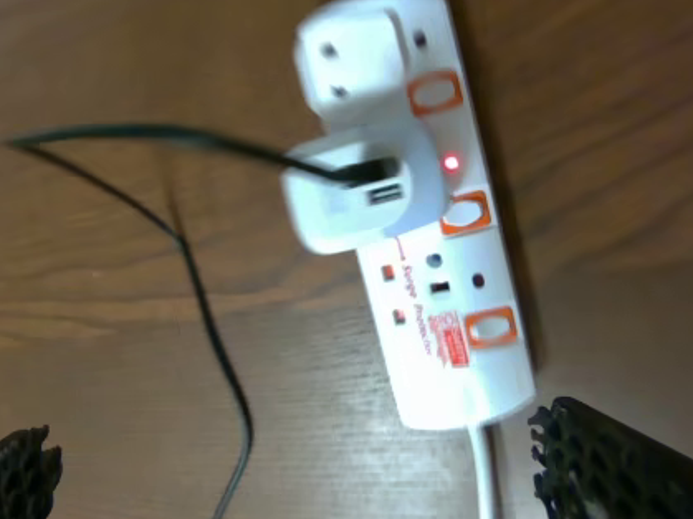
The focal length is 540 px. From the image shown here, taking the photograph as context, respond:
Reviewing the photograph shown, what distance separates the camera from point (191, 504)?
14.88 inches

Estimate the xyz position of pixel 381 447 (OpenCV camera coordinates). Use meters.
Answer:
(0.019, 0.109, 0.317)

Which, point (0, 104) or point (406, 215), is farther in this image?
point (0, 104)

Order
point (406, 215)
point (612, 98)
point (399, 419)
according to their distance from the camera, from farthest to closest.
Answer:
point (399, 419), point (612, 98), point (406, 215)

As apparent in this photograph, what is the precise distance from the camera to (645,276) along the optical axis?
0.26 metres

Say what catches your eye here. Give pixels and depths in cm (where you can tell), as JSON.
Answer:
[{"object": "small red light", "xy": [452, 166]}, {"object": "white adapter", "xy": [344, 200], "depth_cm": 22.9}, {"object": "socket", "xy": [430, 280], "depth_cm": 25.9}]

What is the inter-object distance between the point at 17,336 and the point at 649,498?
453 millimetres

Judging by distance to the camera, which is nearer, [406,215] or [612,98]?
[406,215]

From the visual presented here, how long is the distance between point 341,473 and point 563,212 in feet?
0.64

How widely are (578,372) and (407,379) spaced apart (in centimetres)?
8.1

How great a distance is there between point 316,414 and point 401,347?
3.43 inches

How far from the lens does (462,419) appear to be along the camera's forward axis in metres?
0.27

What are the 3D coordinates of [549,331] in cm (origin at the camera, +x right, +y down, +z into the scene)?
(9.7, 3.5, 27.4)

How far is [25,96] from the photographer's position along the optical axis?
34.8 centimetres

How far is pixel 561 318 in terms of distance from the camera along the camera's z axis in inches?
10.67

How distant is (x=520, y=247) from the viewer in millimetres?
268

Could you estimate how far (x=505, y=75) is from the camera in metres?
0.26

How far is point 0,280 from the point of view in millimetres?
397
